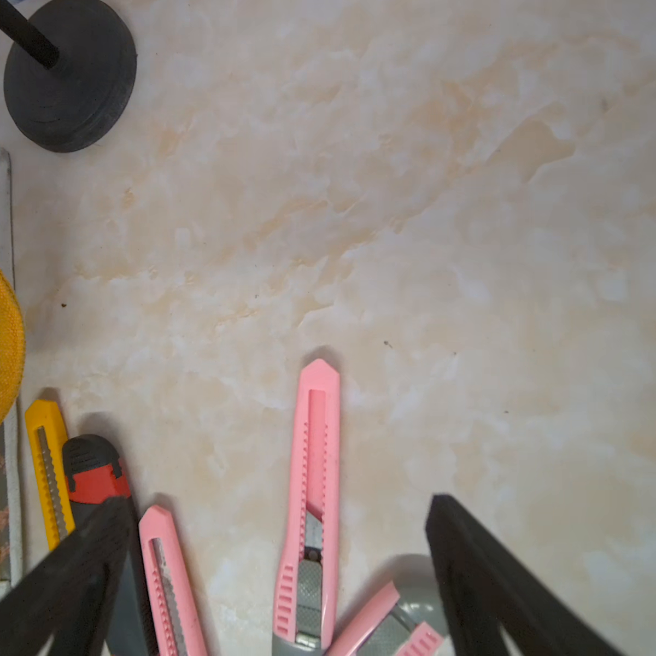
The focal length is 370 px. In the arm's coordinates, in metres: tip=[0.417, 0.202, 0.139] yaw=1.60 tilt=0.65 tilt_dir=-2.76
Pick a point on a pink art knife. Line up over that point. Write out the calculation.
Pink art knife: pixel (312, 454)
Going straight down, the gripper lands at: (332, 442)
Gap right in the image ≈ -0.011 m
Gap up in the image ≈ -0.007 m
Image right, in the arm's axes = (cos(yaw), sin(yaw)) = (cos(1.60), sin(1.60)) = (-0.029, 1.000)
Image up, in the arm's axes = (-sin(yaw), cos(yaw)) = (-1.000, -0.029)
Move = gap right × image right + gap up × image up = -0.011 × (-0.029, 1.000) + (-0.007) × (-1.000, -0.029) = (0.007, -0.011) m
New position = tip + move = (0.417, 0.202) + (0.007, -0.011) = (0.424, 0.191) m
Length of the move = √(0.007² + (-0.011)²) = 0.013 m
Lined up to begin with (within 0.02 m)? 0.013 < 0.02, so yes
